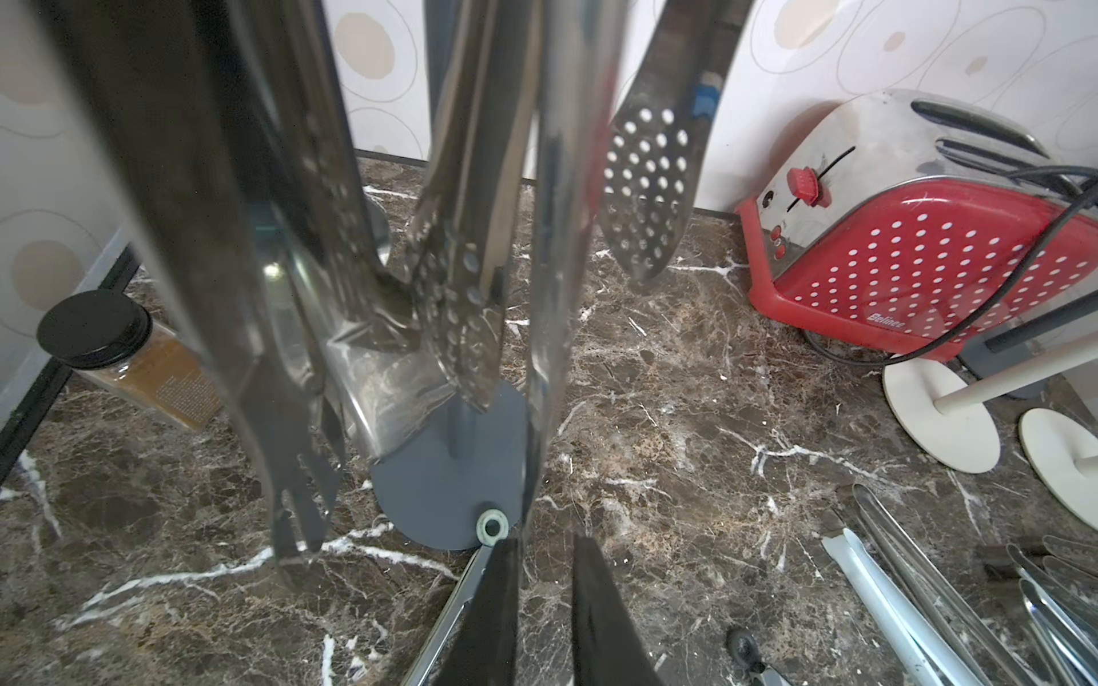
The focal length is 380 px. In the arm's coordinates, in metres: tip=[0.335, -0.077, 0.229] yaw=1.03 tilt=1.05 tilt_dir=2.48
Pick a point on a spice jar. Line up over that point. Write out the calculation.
Spice jar: at (100, 334)
Where the gripper would land: (482, 589)
Error right in the image ≈ -0.226 m
Error up in the image ≈ 0.109 m
Image right, in the arm's axes = (cos(yaw), sin(yaw)) = (cos(1.03), sin(1.03)) = (0.515, 0.857)
Image up, in the arm's axes = (-sin(yaw), cos(yaw)) = (-0.857, 0.515)
Move = error right × image right + error up × image up = -0.226 × (0.515, 0.857) + 0.109 × (-0.857, 0.515) = (-0.210, -0.138) m
Goal = tip + move = (0.335, -0.077) + (-0.210, -0.138) = (0.125, -0.215) m
Distance to move = √((-0.210)² + (-0.138)²) = 0.251 m
Lined up to begin with (within 0.02 m)? 0.251 ≥ 0.02, so no
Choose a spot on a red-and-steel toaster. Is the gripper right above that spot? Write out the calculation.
Red-and-steel toaster: at (890, 227)
Where the gripper would land: (482, 589)
Error right in the image ≈ 0.327 m
Error up in the image ≈ 0.257 m
Image right, in the arm's axes = (cos(yaw), sin(yaw)) = (cos(1.03), sin(1.03)) = (0.515, 0.857)
Image up, in the arm's axes = (-sin(yaw), cos(yaw)) = (-0.857, 0.515)
Move = error right × image right + error up × image up = 0.327 × (0.515, 0.857) + 0.257 × (-0.857, 0.515) = (-0.052, 0.413) m
Goal = tip + move = (0.335, -0.077) + (-0.052, 0.413) = (0.283, 0.336) m
Distance to move = √((-0.052)² + 0.413²) = 0.416 m
Lined up (within 0.02 m)? 0.416 ≥ 0.02, so no
